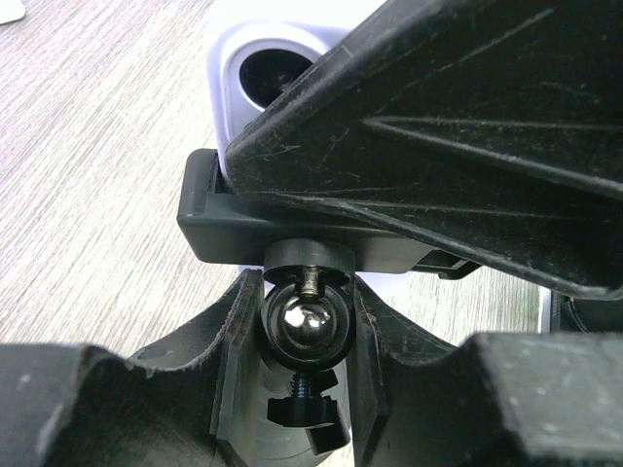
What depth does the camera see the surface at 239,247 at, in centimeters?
Roughly 10.9 centimeters from the viewpoint.
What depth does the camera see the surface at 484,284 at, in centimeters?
Roughly 31.8 centimeters from the viewpoint.
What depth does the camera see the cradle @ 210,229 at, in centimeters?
Roughly 9.8 centimeters from the viewpoint.
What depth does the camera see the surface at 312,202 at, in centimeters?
Roughly 8.5 centimeters from the viewpoint.
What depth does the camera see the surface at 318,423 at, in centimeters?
Roughly 10.4 centimeters from the viewpoint.
